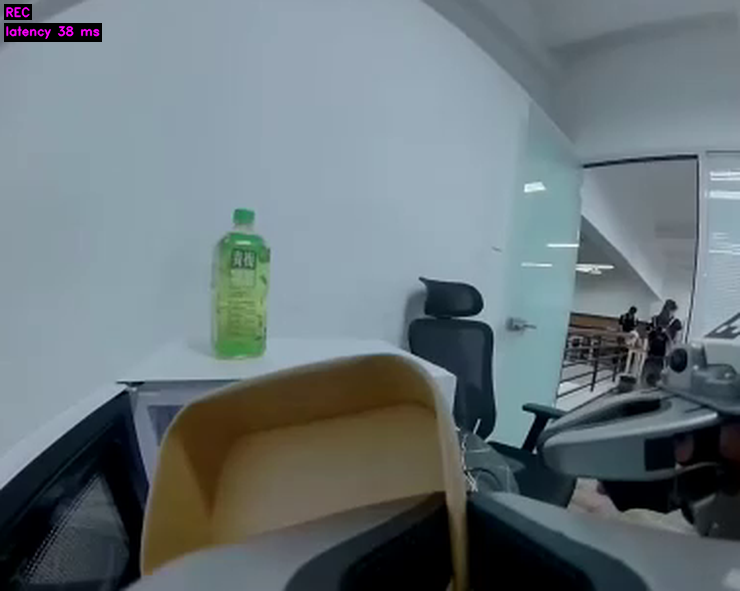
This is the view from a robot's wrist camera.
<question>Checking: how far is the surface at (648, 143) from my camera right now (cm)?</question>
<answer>Somewhere near 138.3 centimetres.</answer>
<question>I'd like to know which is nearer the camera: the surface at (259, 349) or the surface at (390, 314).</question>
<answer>It's the surface at (259, 349).</answer>
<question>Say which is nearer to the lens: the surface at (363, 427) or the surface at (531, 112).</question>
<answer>The surface at (363, 427) is the nearer one.</answer>
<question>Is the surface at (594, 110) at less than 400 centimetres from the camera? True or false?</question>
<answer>true</answer>
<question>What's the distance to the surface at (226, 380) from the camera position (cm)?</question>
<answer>Maybe 32.7 centimetres.</answer>
